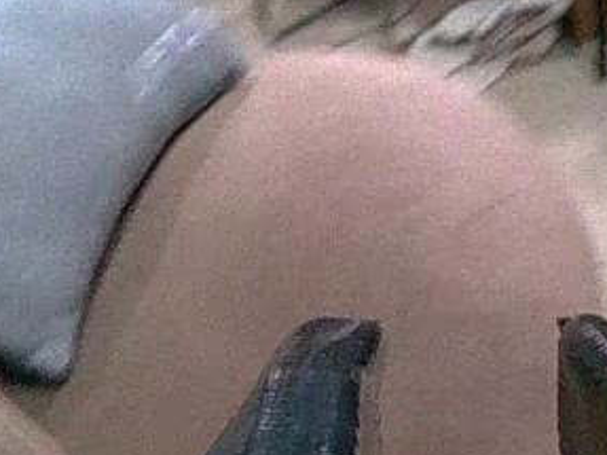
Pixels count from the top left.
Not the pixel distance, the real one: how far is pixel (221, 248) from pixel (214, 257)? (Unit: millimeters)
9 mm
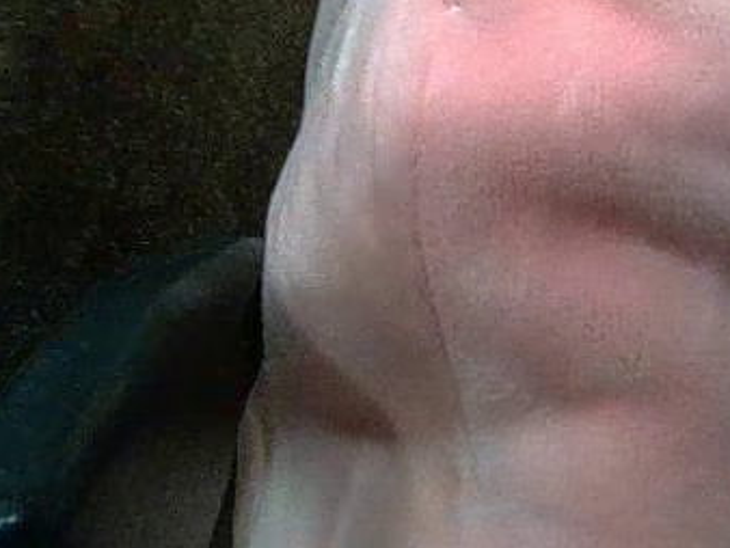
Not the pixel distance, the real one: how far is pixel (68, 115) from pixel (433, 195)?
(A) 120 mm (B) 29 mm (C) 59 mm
C
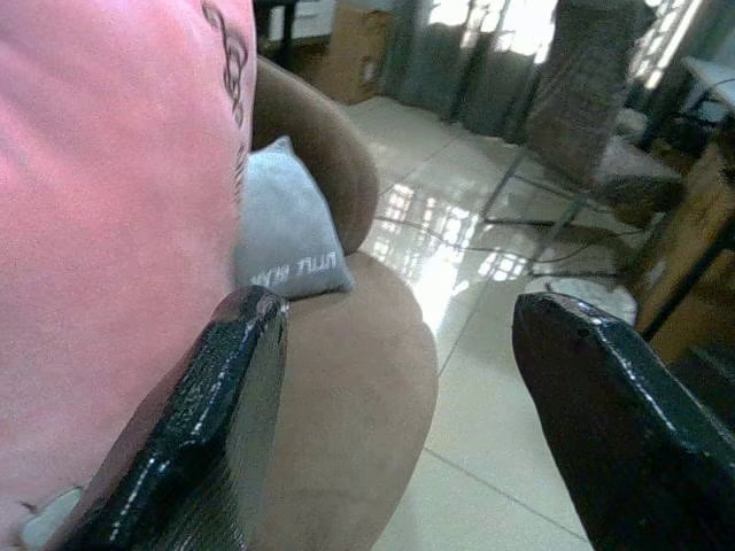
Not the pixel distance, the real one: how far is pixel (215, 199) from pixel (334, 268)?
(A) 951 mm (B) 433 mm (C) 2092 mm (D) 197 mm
B
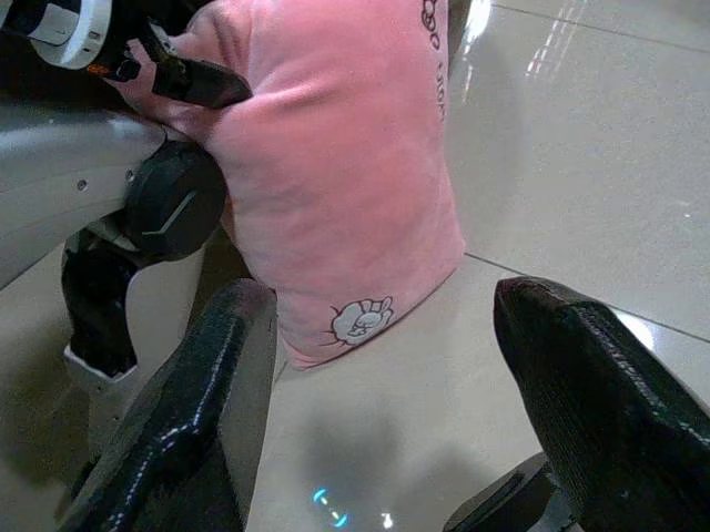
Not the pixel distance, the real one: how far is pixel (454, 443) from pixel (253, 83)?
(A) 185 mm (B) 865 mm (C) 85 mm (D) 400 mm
D
